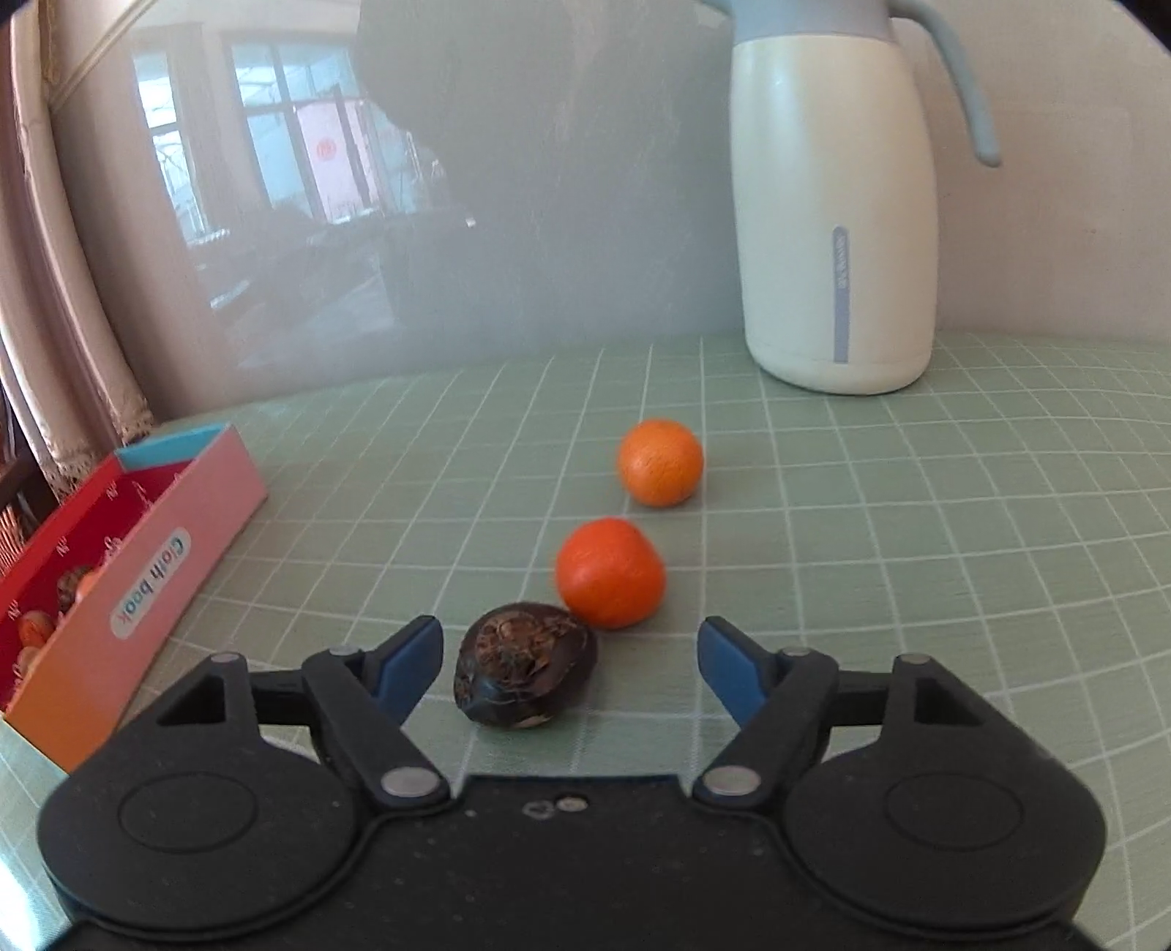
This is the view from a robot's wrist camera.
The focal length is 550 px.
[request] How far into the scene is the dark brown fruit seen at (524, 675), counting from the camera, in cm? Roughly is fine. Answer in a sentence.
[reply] Measured from the camera, the dark brown fruit seen at (524, 675) is 16 centimetres away.
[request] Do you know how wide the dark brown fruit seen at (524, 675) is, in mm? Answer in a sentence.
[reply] The dark brown fruit seen at (524, 675) is approximately 43 millimetres in width.
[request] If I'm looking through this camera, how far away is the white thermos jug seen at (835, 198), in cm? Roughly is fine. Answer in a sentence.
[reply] The white thermos jug seen at (835, 198) appears at a camera distance of 23 centimetres.
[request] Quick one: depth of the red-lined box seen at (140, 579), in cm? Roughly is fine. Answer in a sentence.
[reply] The depth of the red-lined box seen at (140, 579) is 22 centimetres.
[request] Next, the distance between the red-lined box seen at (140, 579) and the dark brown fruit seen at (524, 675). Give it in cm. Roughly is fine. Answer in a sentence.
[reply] A straight line from the red-lined box seen at (140, 579) to the dark brown fruit seen at (524, 675) would be 22 centimetres long.
